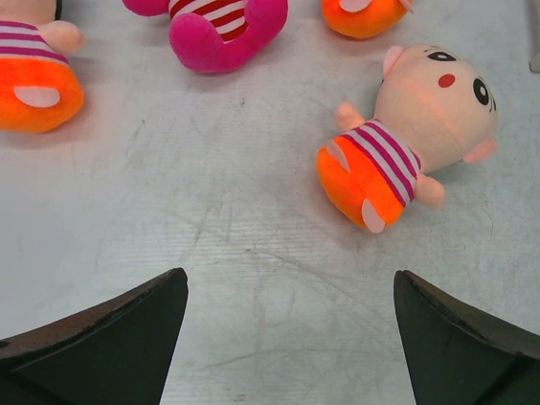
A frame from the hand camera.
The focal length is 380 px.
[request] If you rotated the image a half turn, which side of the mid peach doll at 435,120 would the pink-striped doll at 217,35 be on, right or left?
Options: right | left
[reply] right
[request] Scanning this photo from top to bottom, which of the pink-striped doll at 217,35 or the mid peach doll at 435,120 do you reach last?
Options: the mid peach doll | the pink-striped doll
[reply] the mid peach doll
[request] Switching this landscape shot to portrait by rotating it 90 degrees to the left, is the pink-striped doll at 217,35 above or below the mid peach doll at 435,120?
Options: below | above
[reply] below
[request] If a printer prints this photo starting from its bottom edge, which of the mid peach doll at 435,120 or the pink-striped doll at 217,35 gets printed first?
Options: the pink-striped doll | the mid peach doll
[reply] the mid peach doll
